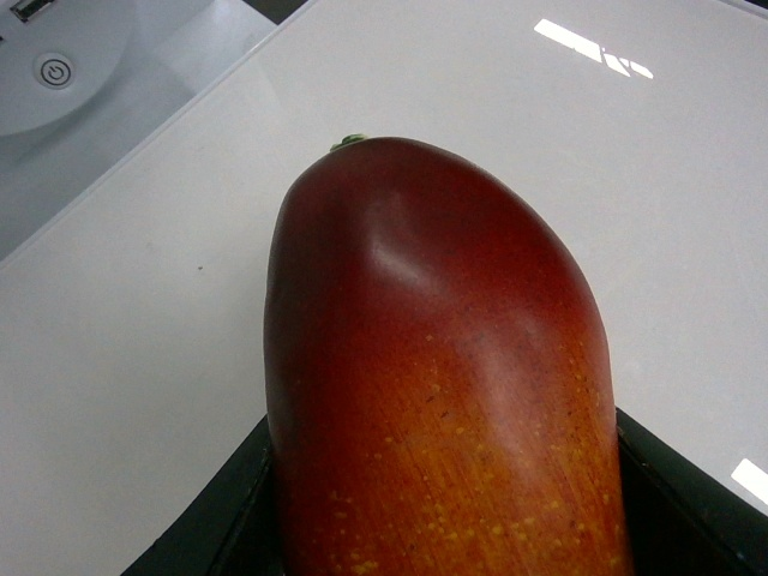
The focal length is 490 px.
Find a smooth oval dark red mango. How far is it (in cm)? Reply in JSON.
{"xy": [441, 396], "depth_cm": 6.4}
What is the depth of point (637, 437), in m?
0.081
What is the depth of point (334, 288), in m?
0.070
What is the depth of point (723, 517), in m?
0.064
